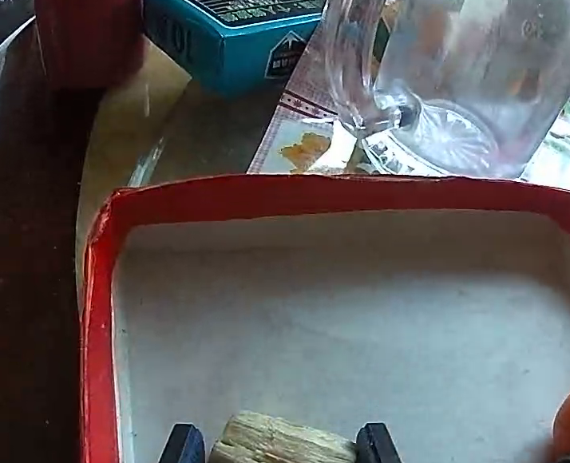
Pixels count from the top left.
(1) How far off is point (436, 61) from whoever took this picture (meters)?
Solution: 0.171 meters.
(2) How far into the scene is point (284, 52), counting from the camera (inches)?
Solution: 9.2 inches.
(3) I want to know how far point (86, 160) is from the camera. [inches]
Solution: 9.4 inches.
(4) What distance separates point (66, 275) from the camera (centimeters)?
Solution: 18.8 centimeters.
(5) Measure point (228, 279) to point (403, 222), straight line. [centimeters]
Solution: 6.7 centimeters.
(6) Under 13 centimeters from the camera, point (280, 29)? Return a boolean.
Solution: False
